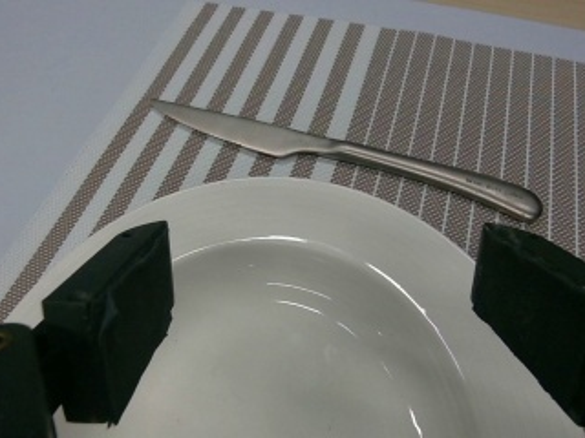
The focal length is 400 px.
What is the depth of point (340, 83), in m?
0.256
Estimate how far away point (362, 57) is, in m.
0.267
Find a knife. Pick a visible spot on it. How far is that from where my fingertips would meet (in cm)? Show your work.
Where the fingertips would meet: pixel (319, 241), depth ≈ 11.2 cm
Knife: pixel (340, 150), depth ≈ 22.3 cm
Ahead = object depth - fingertip depth = 22.3 - 11.2 = 11.1 cm
Right of the fingertips ≈ 2.1 cm
Down from the fingertips ≈ -4.5 cm
Total distance = √(ahead² + right² + down²) = √(11.1² + 2.1² + (-4.5)²) = 12.2 cm
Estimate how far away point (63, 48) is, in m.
0.290
